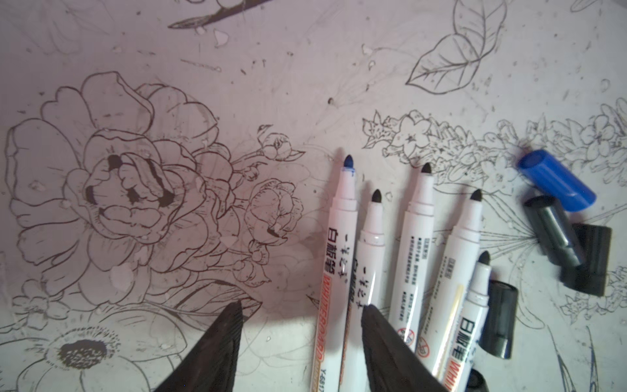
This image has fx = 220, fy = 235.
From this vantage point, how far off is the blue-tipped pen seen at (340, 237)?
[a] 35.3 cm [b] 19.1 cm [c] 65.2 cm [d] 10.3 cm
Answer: [d]
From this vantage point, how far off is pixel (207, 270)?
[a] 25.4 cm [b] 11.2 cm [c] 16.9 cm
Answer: [b]
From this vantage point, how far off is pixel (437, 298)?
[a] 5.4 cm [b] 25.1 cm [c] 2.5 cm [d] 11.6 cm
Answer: [d]
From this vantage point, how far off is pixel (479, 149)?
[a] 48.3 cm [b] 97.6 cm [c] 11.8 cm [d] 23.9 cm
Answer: [c]
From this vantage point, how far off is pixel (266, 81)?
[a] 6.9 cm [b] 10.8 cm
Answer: [b]
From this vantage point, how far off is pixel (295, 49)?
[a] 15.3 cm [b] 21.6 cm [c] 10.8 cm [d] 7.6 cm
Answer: [c]
